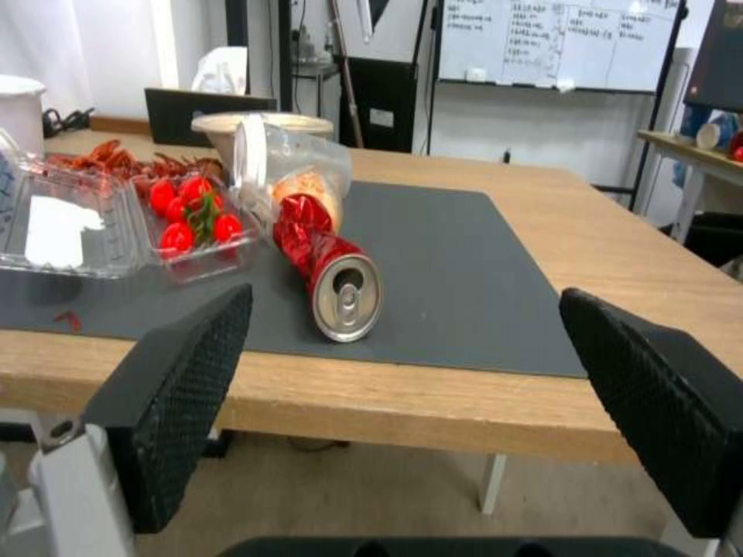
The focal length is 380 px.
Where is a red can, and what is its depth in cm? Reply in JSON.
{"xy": [341, 277], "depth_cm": 27.1}
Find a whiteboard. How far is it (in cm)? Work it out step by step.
Pixel: (542, 43)
Edge pixels: (440, 46), (667, 46)
Size in pixels = 667 - 440 = 227 px
Physical size ~ 143.1 cm
Distance from the camera = focal length * physical size / size in pixels = 380 * 143.1 / 227 = 239.6 cm
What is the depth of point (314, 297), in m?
0.264
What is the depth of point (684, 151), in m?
1.178
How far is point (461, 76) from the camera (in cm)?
242.0
